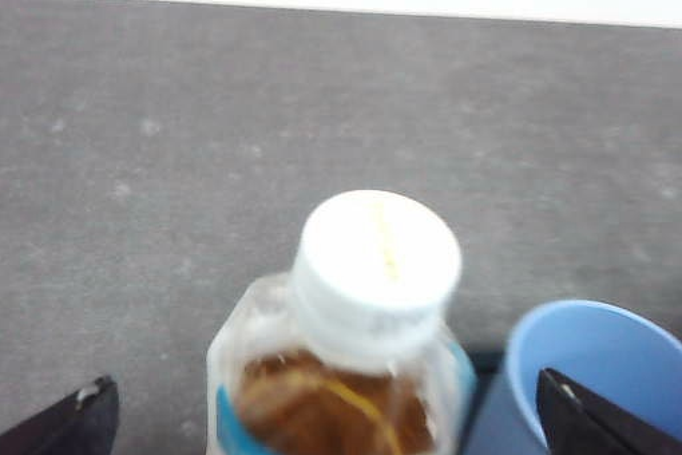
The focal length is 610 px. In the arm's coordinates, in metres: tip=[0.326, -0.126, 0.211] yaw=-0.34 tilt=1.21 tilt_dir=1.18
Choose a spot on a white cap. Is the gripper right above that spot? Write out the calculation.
White cap: pixel (377, 261)
Spot straight below the gripper: (332, 400)
Gap right in the picture ≈ 0.005 m
Gap up in the picture ≈ 0.010 m
Picture right, in the arm's axes = (cos(yaw), sin(yaw)) = (cos(-0.34), sin(-0.34)) = (0.943, -0.333)
Picture up, in the arm's axes = (-sin(yaw), cos(yaw)) = (0.333, 0.943)
Move = gap right × picture right + gap up × picture up = 0.005 × (0.943, -0.333) + 0.010 × (0.333, 0.943) = (0.008, 0.008) m
New position = tip + move = (0.326, -0.126) + (0.008, 0.008) = (0.334, -0.118) m
Length of the move = √(0.008² + 0.008²) = 0.011 m
Lined up (within 0.02 m)? 0.011 < 0.02, so yes
